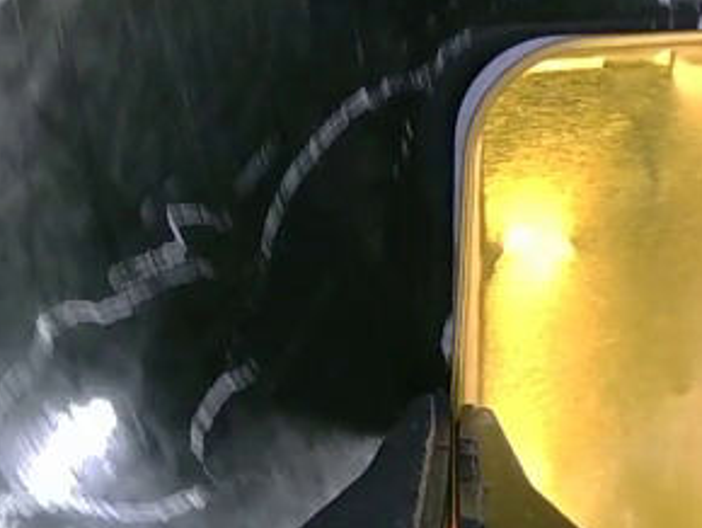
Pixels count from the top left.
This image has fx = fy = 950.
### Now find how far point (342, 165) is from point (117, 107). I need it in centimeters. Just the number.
3.1

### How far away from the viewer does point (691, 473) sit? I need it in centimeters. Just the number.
16.6

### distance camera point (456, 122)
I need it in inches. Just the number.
5.3

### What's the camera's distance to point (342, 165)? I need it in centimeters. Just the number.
13.5

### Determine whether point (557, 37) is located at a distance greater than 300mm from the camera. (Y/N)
N

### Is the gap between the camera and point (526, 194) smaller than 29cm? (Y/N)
Y

